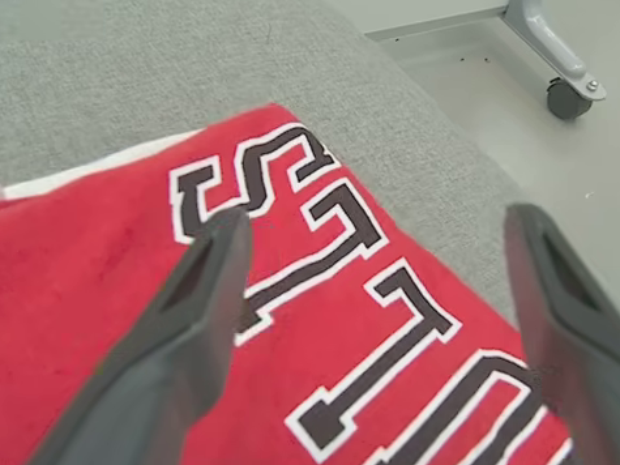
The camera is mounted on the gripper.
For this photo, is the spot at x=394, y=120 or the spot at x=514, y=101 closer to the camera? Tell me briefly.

The spot at x=394, y=120 is closer to the camera.

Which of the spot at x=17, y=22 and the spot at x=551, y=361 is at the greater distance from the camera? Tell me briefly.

Farther: the spot at x=17, y=22

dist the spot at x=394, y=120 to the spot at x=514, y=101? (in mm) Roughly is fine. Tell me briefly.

Just about 675 millimeters.

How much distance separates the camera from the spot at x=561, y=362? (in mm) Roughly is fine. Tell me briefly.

It's 80 millimeters away.

